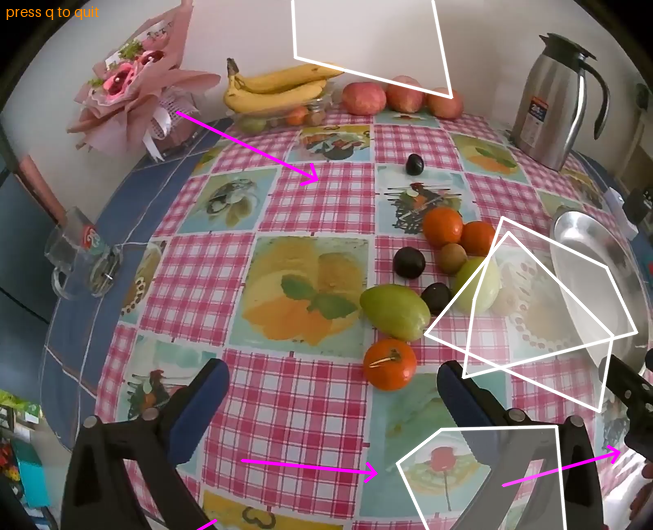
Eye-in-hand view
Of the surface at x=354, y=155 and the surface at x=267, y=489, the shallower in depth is the surface at x=267, y=489.
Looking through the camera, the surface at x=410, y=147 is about 307 mm away.
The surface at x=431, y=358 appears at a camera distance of 178 mm.
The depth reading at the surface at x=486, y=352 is 174 mm.
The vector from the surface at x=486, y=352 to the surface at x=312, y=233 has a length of 197 mm.
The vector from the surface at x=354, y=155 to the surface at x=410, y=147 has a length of 86 mm.
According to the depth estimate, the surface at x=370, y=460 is 145 mm from the camera.
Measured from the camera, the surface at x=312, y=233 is 248 mm away.
